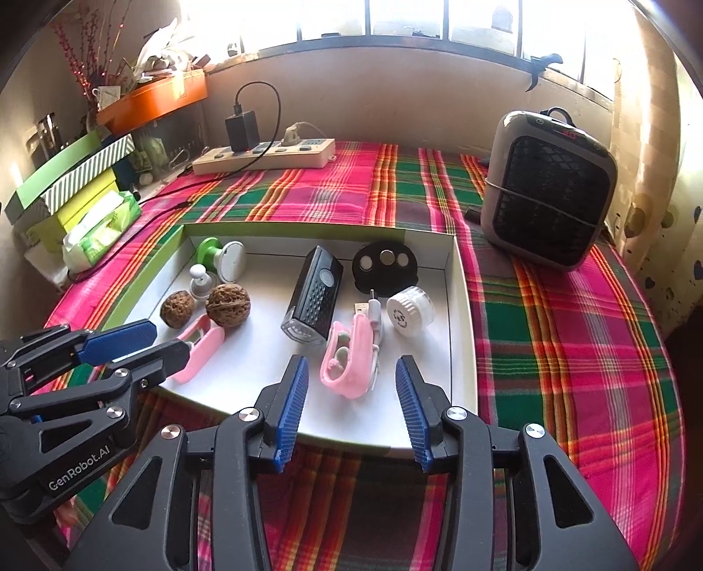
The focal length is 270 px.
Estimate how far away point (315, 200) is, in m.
0.288
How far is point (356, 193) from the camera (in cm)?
29.9
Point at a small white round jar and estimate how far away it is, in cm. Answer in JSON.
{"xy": [411, 310], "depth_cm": 15.1}
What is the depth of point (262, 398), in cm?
8.8
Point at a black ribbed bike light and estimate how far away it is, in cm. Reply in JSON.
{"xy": [314, 301], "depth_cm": 16.1}
